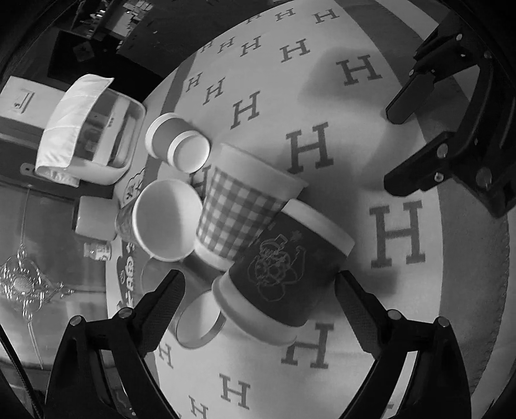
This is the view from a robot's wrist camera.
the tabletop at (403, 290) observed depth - 119 millimeters
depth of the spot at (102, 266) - 554 millimeters
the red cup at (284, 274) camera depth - 115 millimeters
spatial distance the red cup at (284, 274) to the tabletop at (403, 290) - 104 millimeters
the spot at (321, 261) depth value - 116 millimeters
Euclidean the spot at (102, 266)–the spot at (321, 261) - 765 millimeters
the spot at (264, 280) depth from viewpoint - 117 millimeters
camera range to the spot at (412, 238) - 122 millimeters
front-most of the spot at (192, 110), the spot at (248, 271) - the spot at (248, 271)
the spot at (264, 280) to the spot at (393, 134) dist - 167 millimeters
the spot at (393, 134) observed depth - 138 millimeters
